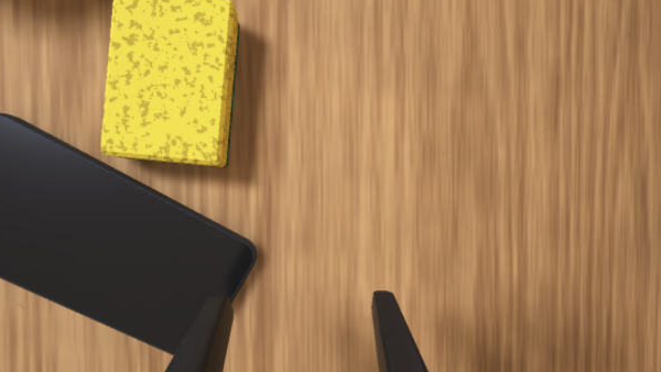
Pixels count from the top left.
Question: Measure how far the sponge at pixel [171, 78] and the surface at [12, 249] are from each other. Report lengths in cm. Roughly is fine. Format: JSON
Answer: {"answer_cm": 12}

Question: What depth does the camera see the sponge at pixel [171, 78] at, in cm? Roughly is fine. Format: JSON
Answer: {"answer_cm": 16}

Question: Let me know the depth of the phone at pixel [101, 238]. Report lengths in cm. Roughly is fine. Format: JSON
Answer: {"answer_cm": 17}

